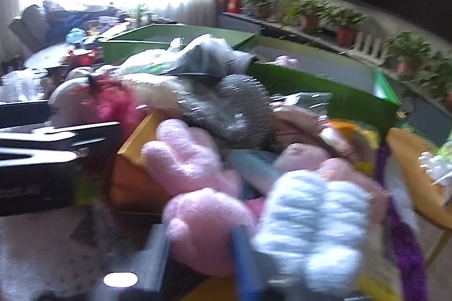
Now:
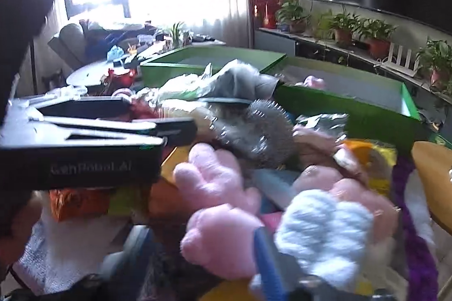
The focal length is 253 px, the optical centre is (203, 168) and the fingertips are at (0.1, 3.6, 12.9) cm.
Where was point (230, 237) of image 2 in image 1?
[217, 227]
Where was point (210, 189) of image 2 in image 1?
[187, 171]
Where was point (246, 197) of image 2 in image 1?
[227, 181]
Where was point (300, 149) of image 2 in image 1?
[278, 128]
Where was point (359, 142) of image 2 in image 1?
[341, 123]
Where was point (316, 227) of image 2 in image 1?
[307, 213]
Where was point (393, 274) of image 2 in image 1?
[384, 261]
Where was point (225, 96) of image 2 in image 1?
[194, 72]
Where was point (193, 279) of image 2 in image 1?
[170, 277]
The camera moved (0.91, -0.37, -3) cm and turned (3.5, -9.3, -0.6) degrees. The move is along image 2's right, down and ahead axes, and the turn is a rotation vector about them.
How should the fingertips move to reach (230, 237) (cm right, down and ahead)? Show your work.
Same point in image 1: (217, 227)
Lens distortion: small
Without the rotation = (217, 227) rotated by (-3.5, 9.3, 0.6) degrees = (259, 245)
Disparity in x = 259 - 230 = 29 px
Pixels from centre = 259 - 203 = 56 px
Depth = (focal length * move right - pixels from centre * move ahead) / disparity = (253 * 0.91 - 56 * (-3)) / 29 = (230.23 - (-168)) / 29 = 398.23 / 29 = 13.7 cm
Right of the camera: about 1.5 cm
Down from the camera: about 3.9 cm
From the fingertips = (right, down, depth) - fingertips = (1.5, 3.9, 13.7) - (0.1, 3.6, 12.9) = (1.4, 0.3, 0.8) cm
Between the fingers? maybe
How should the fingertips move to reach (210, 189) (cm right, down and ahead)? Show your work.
Same point in image 1: (187, 171)
Lens distortion: small
Without the rotation = (187, 171) rotated by (-3.5, 9.3, 0.6) degrees = (228, 187)
Disparity in x = 228 - 210 = 18 px
Pixels from centre = 228 - 203 = 25 px
Depth = (focal length * move right - pixels from centre * move ahead) / disparity = (253 * 0.91 - 25 * (-3)) / 18 = (230.23 - (-75)) / 18 = 305.23 / 18 = 17.0 cm
Right of the camera = (x - centre x) * depth / focal length = (210 - 203) * 17.0 / 253 = 0.5 cm
Down from the camera = (y - centre y) * depth / focal length = (189 - 168) * 17.0 / 253 = 1.4 cm
From the fingertips = (right, down, depth) - fingertips = (0.5, 1.4, 17.0) - (0.1, 3.6, 12.9) = (0.4, -2.2, 4.1) cm
Between the fingers? no
